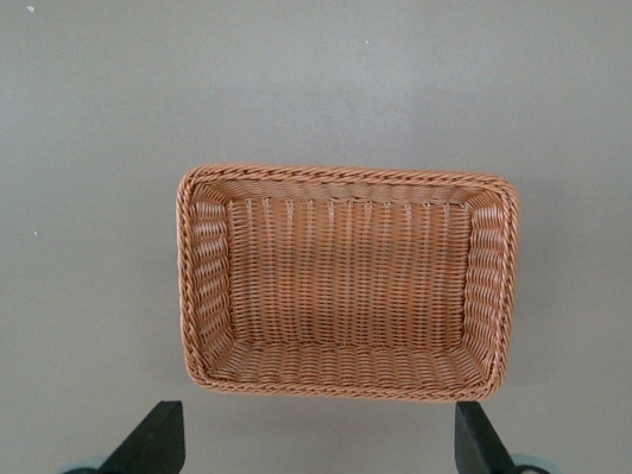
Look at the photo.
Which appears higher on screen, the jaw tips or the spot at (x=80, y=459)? the jaw tips
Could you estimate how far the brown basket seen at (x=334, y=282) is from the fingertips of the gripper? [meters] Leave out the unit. 0.368
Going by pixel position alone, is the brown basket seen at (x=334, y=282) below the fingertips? no
